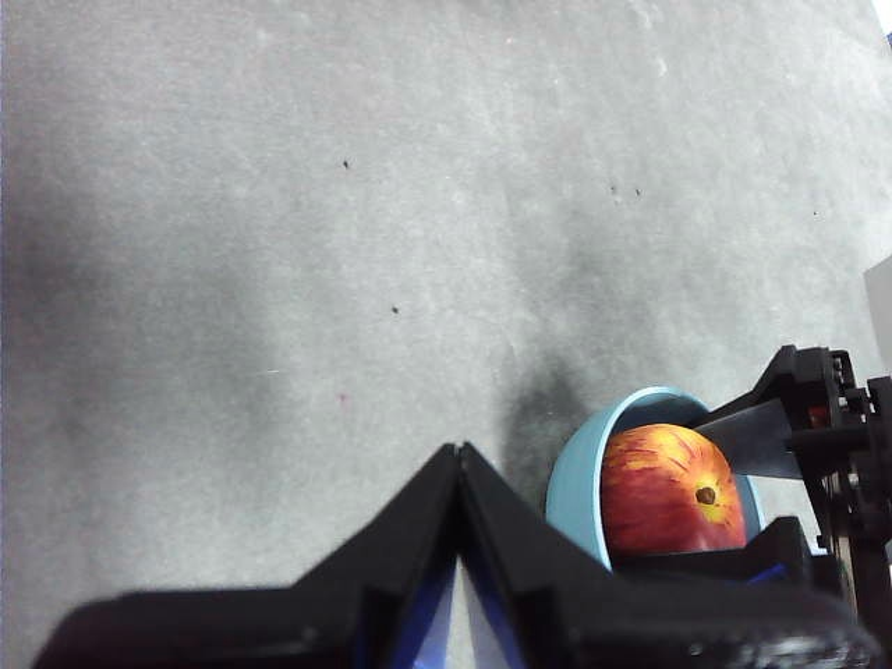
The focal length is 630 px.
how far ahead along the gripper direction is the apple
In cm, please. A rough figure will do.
roughly 11 cm
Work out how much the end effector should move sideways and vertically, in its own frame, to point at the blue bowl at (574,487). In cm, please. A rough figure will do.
right: 5 cm; down: 8 cm
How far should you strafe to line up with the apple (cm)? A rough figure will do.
right: 9 cm
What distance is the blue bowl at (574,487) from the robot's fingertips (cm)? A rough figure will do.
roughly 15 cm
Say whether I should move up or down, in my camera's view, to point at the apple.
down
